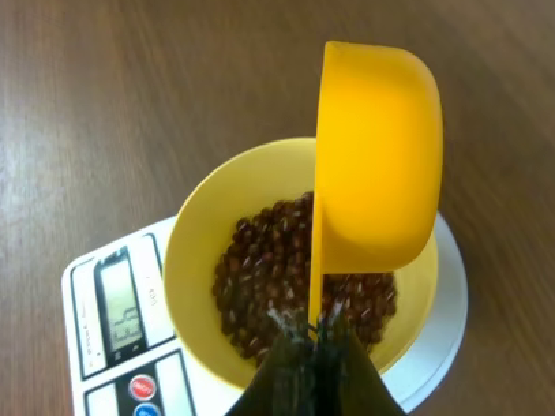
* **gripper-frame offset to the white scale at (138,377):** 9.7 centimetres left, then 12.3 centimetres down, then 9.2 centimetres forward.
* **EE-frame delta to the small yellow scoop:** 1.3 centimetres right, then 4.1 centimetres up, then 2.6 centimetres forward.
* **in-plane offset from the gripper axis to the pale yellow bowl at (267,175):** 3.0 centimetres left, then 2.8 centimetres down.
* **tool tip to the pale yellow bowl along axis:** 13.8 centimetres.
